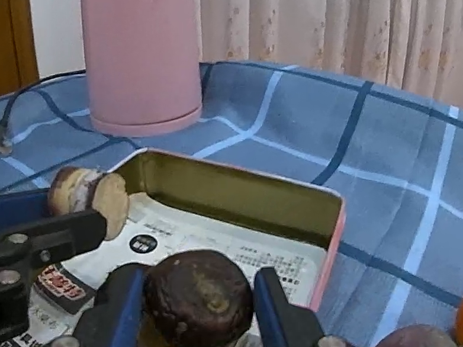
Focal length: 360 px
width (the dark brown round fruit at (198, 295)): 3.5 cm.
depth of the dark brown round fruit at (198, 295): 11.4 cm.
